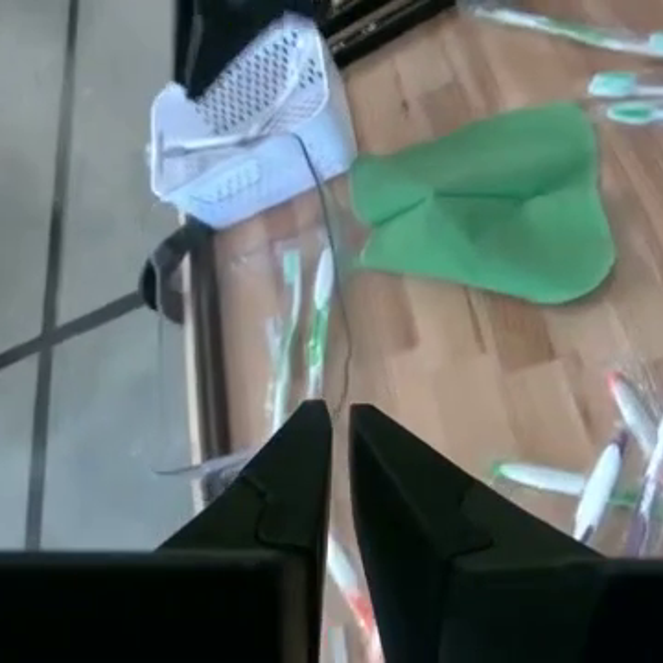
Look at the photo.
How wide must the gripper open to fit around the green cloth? 17.8 cm
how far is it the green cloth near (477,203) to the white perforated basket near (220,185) 23.3 cm
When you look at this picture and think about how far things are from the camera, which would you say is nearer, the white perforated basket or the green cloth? The green cloth
